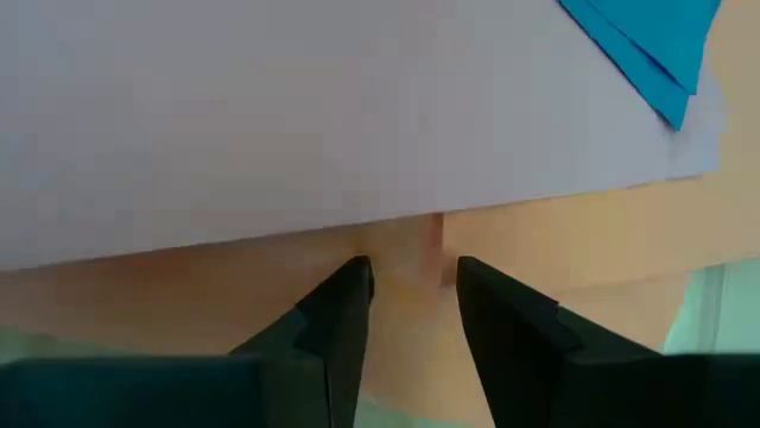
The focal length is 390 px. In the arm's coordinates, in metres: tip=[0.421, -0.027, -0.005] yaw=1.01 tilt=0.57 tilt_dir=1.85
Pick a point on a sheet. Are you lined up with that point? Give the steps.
Sheet: at (358, 132)
Where the gripper would land: (415, 280)
Offset right in the picture ~ -0.019 m
Offset up in the picture ~ 0.039 m
Picture right, in the arm's axes = (cos(yaw), sin(yaw)) = (cos(1.01), sin(1.01)) = (0.532, 0.847)
Picture up, in the arm's axes = (-sin(yaw), cos(yaw)) = (-0.847, 0.532)
Move = offset right * picture right + offset up * picture up = -0.019 * (0.532, 0.847) + 0.039 * (-0.847, 0.532) = (-0.043, 0.005) m
New position = tip + move = (0.421, -0.027) + (-0.043, 0.005) = (0.378, -0.022) m
Distance to move = sqrt((-0.043)**2 + 0.005**2) = 0.043 m
Lined up (within 0.02 m)? 0.043 >= 0.02, so no
